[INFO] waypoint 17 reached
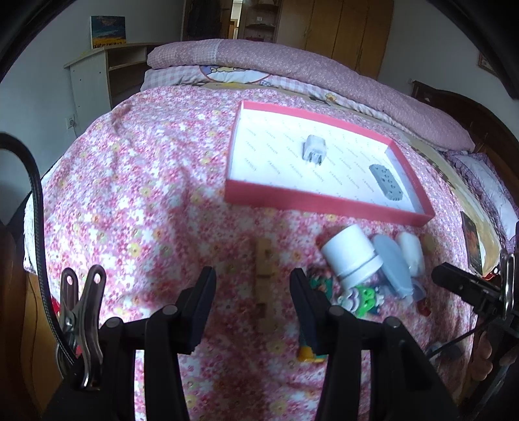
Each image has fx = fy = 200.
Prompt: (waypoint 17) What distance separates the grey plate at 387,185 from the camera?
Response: 23.3 cm

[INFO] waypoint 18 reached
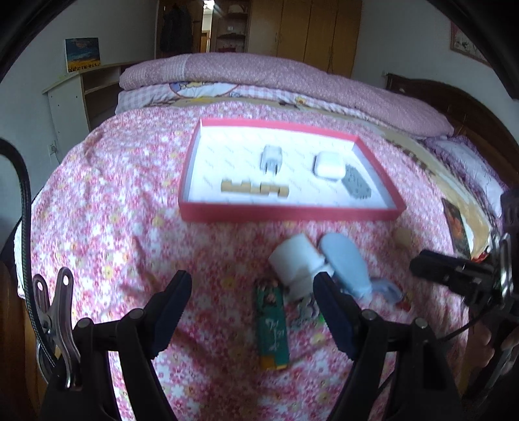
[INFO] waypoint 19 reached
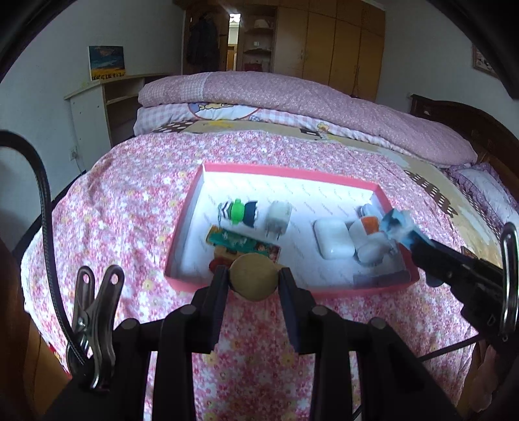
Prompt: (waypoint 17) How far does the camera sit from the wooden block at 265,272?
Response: 15.6 cm

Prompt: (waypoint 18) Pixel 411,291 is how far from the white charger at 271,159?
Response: 24.2 cm

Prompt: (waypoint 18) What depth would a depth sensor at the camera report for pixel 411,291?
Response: 17.2 cm

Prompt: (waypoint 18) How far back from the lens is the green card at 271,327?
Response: 13.7 cm

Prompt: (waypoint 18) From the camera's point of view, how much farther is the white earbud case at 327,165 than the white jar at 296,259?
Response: 9.7 cm

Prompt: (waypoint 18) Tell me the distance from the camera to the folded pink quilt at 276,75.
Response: 62.4 cm

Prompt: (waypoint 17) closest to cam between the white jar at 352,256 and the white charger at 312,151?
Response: the white jar

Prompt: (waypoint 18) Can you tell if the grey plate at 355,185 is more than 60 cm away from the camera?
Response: no

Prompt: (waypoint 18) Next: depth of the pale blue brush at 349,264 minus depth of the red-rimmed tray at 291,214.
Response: -3.3 cm

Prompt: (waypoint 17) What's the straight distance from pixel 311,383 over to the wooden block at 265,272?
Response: 10.0 cm

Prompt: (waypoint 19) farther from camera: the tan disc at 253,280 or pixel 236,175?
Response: pixel 236,175

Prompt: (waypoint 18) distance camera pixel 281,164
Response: 23.7 cm

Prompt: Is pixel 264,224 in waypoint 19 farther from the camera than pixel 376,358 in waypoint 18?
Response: yes

